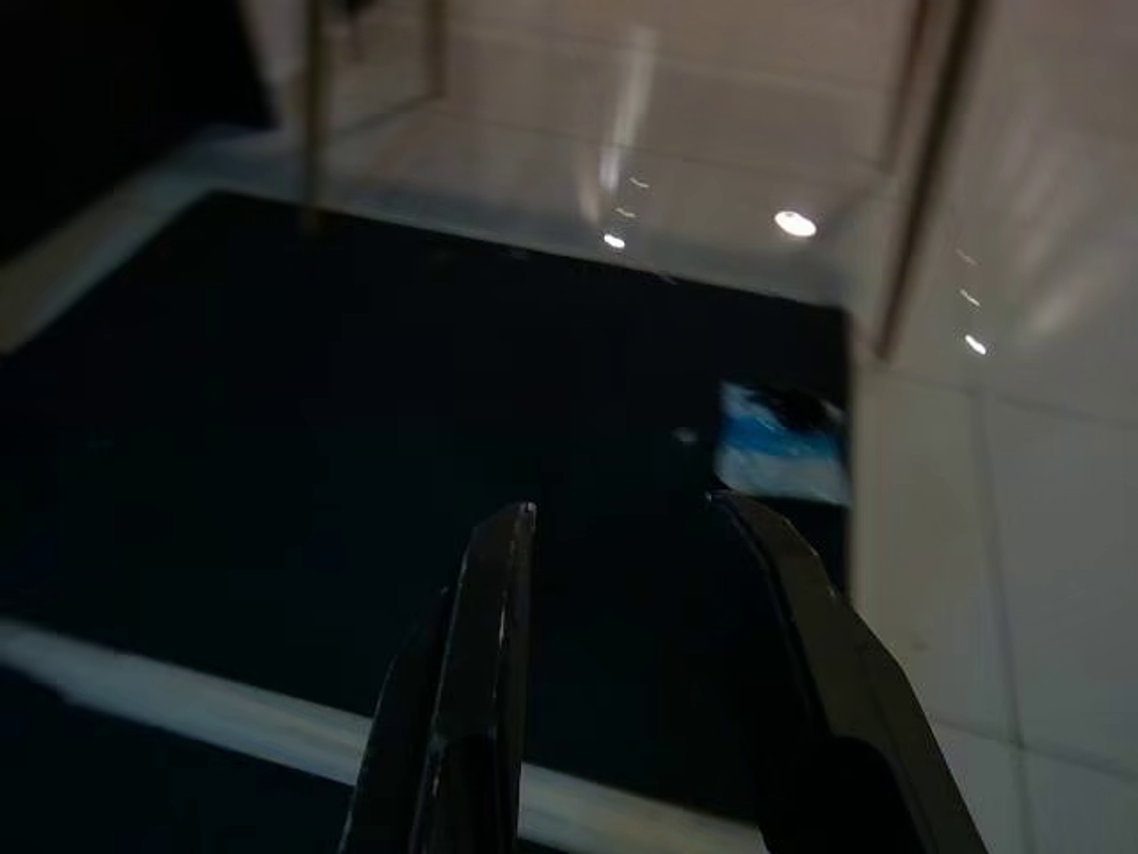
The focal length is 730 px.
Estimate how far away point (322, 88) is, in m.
1.11
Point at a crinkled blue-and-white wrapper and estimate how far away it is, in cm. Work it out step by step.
Pixel: (781, 447)
Edge pixels: (718, 437), (847, 452)
Apparent size = sqrt((847 - 718)^2 + (452 - 437)^2) = 130 px
True size: about 17.4 cm
Distance = focal length * true size / apparent size = 730 * 17.4 / 130 = 97.7 cm
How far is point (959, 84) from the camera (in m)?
0.86
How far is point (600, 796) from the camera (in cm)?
68.8
